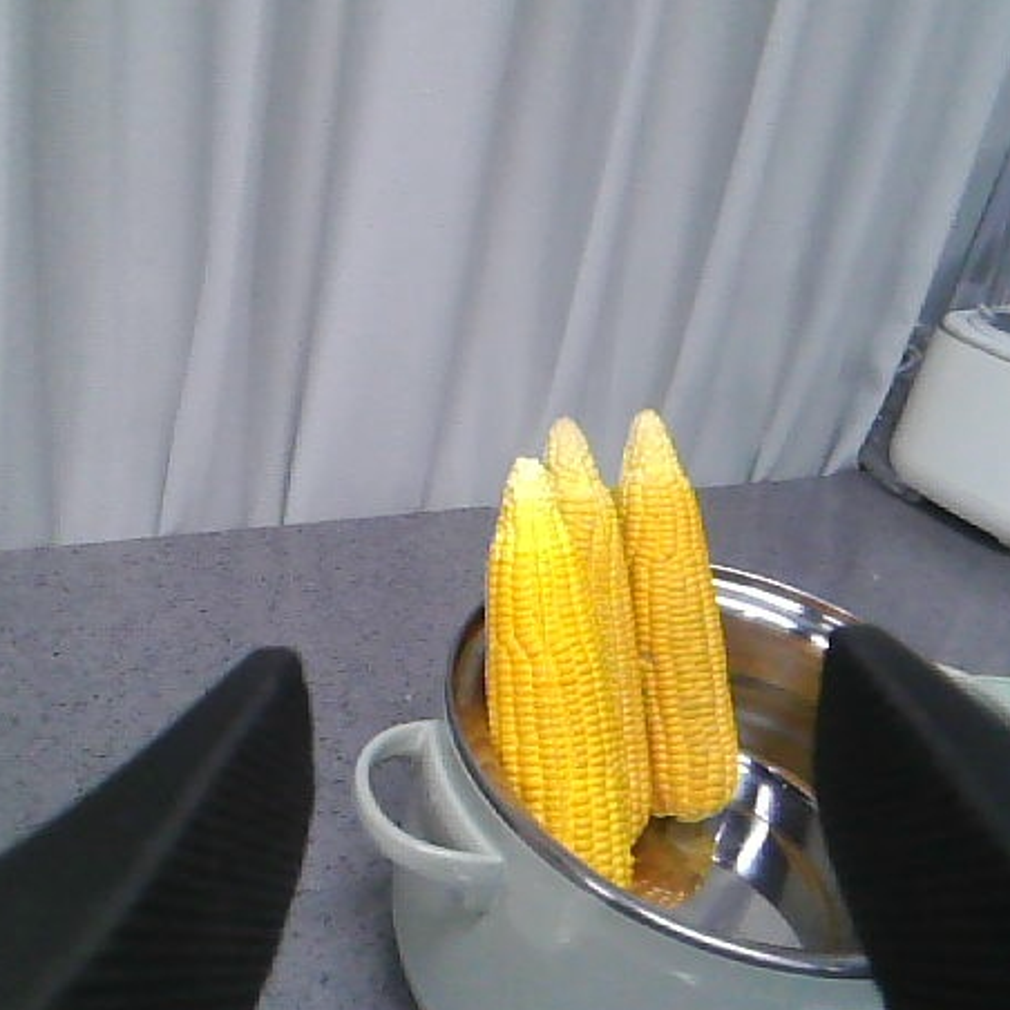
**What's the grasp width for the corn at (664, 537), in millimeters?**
38 millimeters

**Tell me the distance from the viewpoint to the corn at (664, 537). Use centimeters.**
49.1 centimeters

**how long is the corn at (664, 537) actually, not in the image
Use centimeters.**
18.0 centimeters

